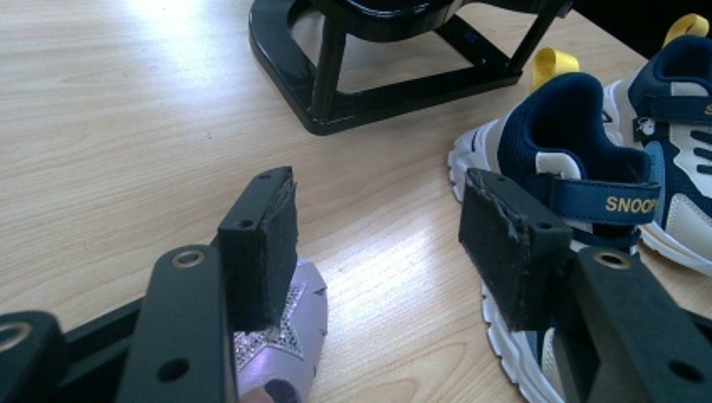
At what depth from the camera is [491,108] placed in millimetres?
367

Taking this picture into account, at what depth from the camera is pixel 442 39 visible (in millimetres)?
431

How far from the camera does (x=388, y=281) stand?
22.8 centimetres

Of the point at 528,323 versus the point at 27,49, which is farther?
the point at 27,49

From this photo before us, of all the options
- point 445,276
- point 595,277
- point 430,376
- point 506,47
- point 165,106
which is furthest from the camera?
point 506,47

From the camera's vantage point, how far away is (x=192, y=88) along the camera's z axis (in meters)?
0.291

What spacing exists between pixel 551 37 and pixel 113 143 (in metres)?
0.545

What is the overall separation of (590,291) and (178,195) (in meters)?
0.228

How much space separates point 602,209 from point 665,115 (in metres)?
0.182

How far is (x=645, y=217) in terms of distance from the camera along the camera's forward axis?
18.5 centimetres

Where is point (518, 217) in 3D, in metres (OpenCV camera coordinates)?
(0.036, 0.004, 0.079)

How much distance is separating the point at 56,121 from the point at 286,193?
9.47 inches

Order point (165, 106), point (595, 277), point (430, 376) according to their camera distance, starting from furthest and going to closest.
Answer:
point (165, 106) → point (430, 376) → point (595, 277)

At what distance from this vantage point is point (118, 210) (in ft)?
0.709

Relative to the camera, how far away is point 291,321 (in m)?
0.155

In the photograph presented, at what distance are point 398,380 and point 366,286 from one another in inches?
2.16

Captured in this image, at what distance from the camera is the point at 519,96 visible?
39.2cm

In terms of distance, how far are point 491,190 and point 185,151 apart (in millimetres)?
223

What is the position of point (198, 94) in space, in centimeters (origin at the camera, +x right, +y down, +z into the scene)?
(-12.3, -8.4, 28.7)

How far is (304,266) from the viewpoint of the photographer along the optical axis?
0.612ft

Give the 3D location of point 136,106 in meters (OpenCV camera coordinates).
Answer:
(-0.160, -0.069, 0.266)

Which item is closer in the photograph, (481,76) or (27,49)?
(27,49)

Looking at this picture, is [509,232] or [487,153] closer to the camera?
[509,232]
